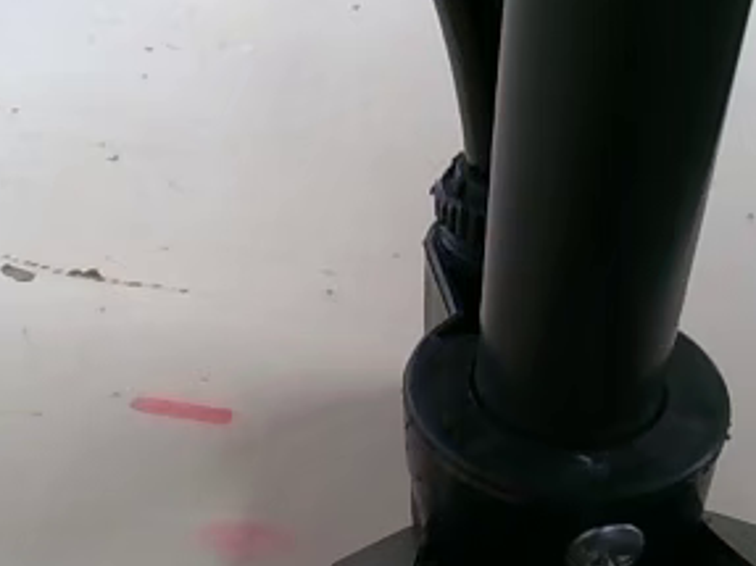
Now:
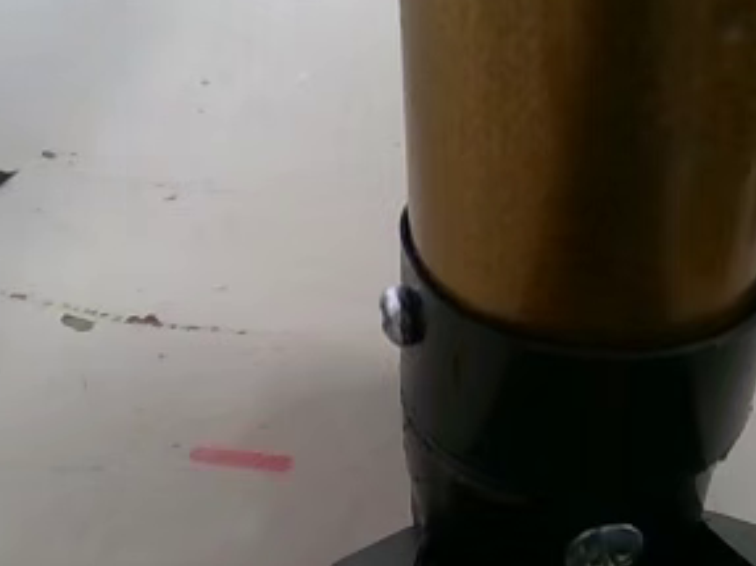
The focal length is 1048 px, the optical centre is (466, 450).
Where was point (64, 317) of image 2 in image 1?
[4, 267]
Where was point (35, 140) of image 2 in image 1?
out of view
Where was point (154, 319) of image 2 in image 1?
[95, 274]
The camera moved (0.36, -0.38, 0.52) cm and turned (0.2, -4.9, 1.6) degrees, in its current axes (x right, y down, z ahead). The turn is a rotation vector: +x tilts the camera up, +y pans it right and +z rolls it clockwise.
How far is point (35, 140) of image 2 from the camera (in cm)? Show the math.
In image 1: out of view, so can't triangulate
Depth by eye ≈ 15.8 cm
